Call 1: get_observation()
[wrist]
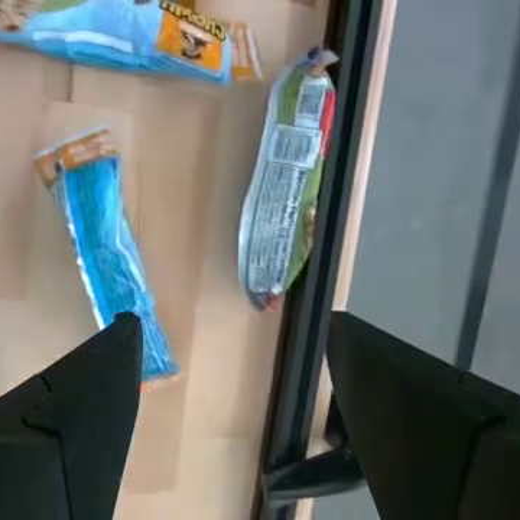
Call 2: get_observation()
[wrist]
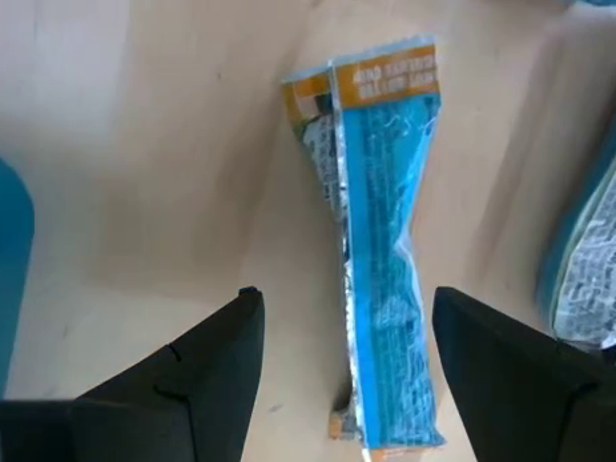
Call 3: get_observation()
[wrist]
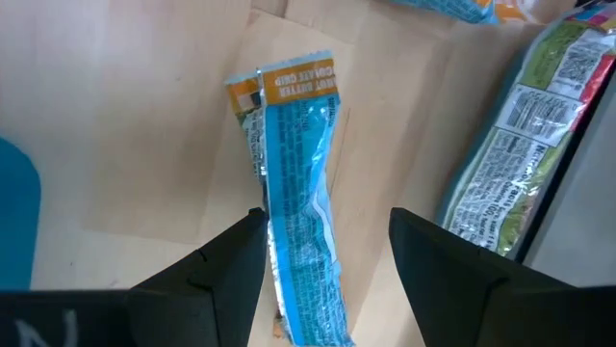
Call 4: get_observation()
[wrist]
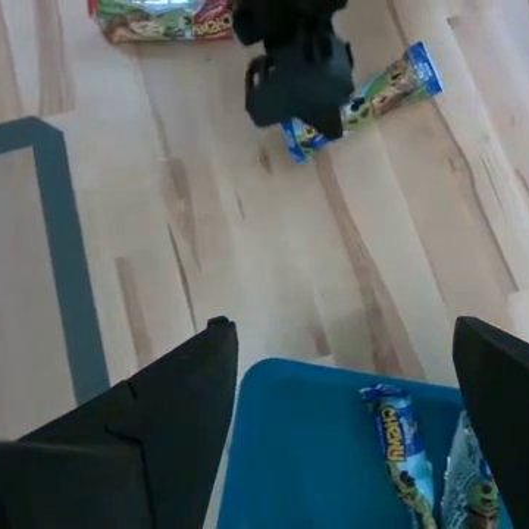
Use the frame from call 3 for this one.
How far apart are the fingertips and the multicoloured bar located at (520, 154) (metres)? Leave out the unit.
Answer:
0.09
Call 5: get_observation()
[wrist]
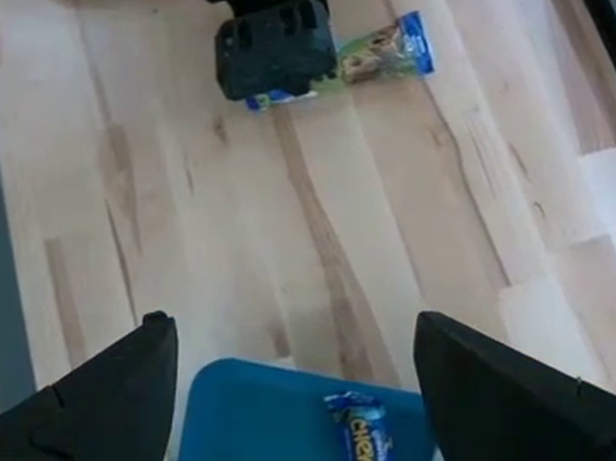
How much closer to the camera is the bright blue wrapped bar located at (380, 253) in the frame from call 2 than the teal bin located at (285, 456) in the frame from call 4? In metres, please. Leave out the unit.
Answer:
0.20
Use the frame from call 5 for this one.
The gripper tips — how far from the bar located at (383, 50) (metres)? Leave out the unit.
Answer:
0.30
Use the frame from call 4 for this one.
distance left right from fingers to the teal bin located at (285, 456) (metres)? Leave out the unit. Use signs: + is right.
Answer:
-0.03
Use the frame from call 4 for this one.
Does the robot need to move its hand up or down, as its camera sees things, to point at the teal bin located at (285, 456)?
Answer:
down
